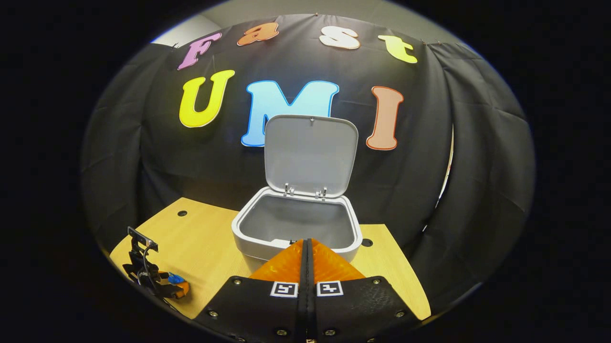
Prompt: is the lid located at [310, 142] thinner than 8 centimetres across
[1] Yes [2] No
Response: 2

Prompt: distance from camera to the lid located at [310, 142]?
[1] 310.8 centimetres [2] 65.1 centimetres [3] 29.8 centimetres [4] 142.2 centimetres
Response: 3

